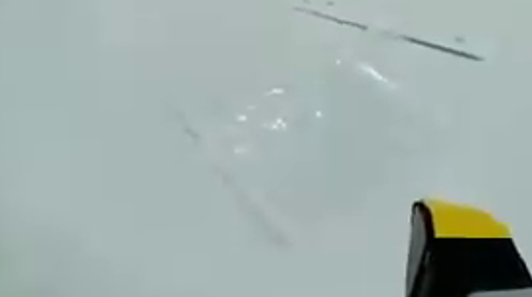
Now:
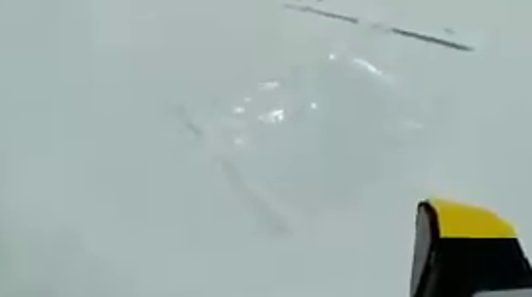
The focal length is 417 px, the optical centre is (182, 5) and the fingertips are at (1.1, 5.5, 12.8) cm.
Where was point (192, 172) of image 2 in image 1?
[191, 179]
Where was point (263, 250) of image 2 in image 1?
[260, 261]
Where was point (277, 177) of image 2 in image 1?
[278, 186]
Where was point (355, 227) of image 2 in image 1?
[355, 239]
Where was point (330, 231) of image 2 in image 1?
[329, 242]
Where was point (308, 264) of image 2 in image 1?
[305, 276]
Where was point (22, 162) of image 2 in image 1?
[21, 164]
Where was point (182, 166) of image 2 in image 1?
[181, 173]
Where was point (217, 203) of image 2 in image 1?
[215, 212]
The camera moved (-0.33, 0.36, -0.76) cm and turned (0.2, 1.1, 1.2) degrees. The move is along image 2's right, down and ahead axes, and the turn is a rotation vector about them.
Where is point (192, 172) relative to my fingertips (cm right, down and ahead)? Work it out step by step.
Match in image 1: (191, 179)
Lens distortion: too large to triangulate
Estimated depth: about 30.6 cm
Right of the camera: about 0.7 cm
Down from the camera: about 13.0 cm
From the fingertips = (right, down, depth) - fingertips = (0.7, 13.0, 30.6) - (1.1, 5.5, 12.8) = (-0.4, 7.5, 17.8) cm
Would closing now pinch that exact spot? no
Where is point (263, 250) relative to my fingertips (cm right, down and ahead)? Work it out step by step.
Match in image 1: (260, 261)
Lens distortion: too large to triangulate
Estimated depth: about 23.6 cm
Right of the camera: about 5.3 cm
Down from the camera: about 16.1 cm
From the fingertips = (right, down, depth) - fingertips = (5.3, 16.1, 23.6) - (1.1, 5.5, 12.8) = (4.2, 10.6, 10.8) cm
Would closing now pinch that exact spot? no
